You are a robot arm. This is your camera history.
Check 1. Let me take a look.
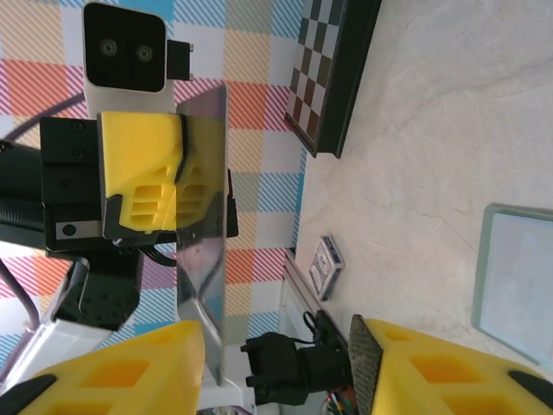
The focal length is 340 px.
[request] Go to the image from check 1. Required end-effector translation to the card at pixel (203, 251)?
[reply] 2.4 cm left, then 1.2 cm up, then 2.4 cm forward
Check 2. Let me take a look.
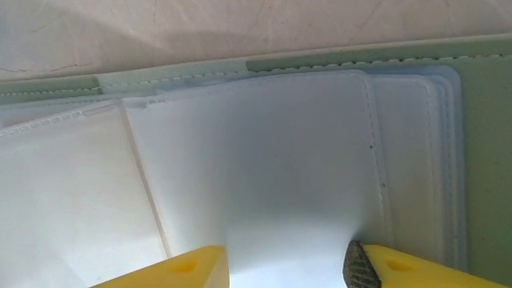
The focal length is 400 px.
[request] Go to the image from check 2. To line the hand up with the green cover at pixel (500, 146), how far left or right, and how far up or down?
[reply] 3.9 cm right, then 3.5 cm up
